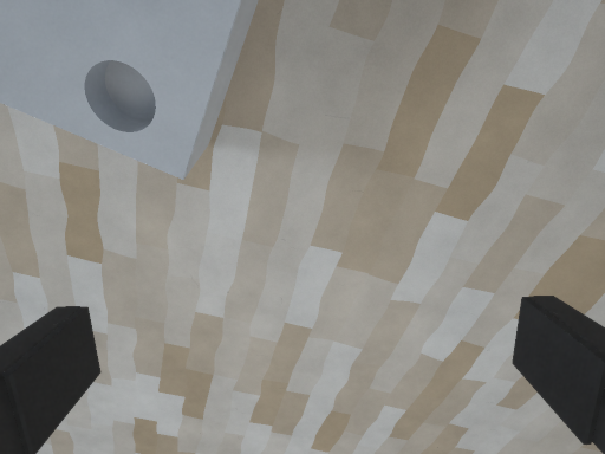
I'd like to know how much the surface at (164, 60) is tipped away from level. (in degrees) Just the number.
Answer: 0
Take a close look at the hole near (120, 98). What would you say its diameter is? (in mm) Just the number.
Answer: 31
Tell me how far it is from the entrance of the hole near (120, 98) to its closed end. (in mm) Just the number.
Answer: 18
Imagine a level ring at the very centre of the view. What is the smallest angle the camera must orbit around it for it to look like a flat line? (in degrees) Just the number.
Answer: 56
